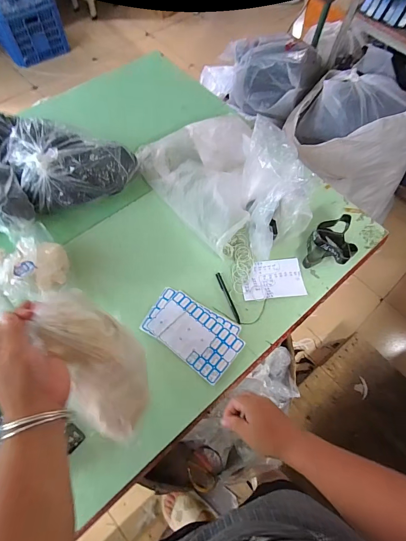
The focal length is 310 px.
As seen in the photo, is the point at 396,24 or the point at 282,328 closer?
the point at 282,328

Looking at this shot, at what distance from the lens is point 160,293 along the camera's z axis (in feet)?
2.49

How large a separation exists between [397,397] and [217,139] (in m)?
1.22

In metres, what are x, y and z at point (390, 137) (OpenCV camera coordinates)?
(0.764, -0.544, 1.274)

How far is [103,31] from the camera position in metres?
2.22

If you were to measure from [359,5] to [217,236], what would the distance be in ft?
4.12

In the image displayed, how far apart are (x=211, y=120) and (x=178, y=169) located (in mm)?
201

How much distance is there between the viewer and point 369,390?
50.19 inches

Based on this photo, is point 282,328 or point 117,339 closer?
point 117,339

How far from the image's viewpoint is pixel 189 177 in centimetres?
84.0

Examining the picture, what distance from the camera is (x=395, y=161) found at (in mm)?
1339

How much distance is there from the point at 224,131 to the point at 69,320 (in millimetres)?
735

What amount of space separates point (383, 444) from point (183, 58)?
2.51 meters

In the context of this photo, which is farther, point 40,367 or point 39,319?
point 39,319

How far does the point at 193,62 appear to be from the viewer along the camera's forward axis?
7.145 ft

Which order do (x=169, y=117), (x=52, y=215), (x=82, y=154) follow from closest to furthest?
(x=82, y=154)
(x=52, y=215)
(x=169, y=117)

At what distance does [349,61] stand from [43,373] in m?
1.83

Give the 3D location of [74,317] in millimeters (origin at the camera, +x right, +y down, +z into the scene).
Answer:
(-165, 60, 401)

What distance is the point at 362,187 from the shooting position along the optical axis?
1.44 metres

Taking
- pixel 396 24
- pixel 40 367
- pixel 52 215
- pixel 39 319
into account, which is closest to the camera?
pixel 40 367

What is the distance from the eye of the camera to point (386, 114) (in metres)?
1.26

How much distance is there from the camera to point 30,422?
1.010 feet

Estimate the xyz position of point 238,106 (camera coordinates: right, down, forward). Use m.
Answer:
(0.188, -0.862, 1.639)
